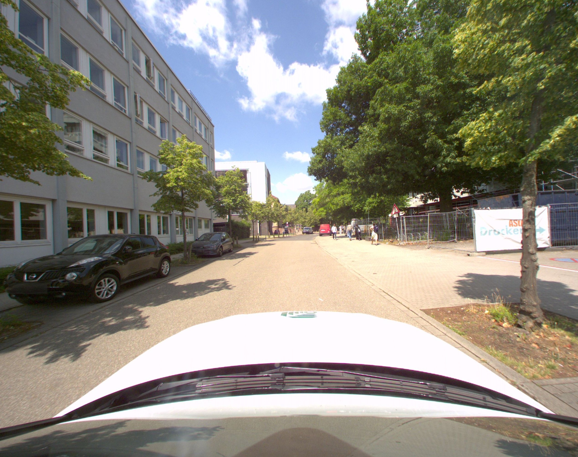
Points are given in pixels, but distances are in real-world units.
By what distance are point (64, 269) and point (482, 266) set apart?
11122mm

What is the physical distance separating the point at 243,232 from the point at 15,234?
30.0 m

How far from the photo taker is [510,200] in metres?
10.5

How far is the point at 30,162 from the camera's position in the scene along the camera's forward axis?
441cm

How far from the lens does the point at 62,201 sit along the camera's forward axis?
10156 mm

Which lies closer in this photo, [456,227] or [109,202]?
[109,202]

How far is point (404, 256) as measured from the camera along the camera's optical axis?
994 cm

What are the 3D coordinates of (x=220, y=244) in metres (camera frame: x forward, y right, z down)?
(13.61, -4.10, 0.93)

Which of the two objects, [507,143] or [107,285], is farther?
[107,285]

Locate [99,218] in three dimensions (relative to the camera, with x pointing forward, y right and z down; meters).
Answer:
(12.42, -10.26, -0.54)

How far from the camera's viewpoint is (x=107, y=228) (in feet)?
42.2

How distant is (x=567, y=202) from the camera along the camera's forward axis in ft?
31.7

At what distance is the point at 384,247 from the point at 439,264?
643 centimetres

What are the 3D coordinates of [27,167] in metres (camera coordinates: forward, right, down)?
(4.06, -4.60, -1.05)

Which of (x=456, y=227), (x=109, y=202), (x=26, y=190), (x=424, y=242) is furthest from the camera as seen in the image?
(x=456, y=227)

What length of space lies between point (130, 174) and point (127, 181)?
55cm

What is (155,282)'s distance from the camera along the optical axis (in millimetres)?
7227

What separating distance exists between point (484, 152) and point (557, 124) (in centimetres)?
121

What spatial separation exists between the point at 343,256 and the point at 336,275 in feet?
13.9

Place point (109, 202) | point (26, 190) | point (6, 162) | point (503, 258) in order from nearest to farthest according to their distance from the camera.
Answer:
1. point (6, 162)
2. point (503, 258)
3. point (26, 190)
4. point (109, 202)

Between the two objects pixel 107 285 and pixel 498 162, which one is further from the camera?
pixel 107 285

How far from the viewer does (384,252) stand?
38.3 feet

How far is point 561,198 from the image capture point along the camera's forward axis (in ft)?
32.0
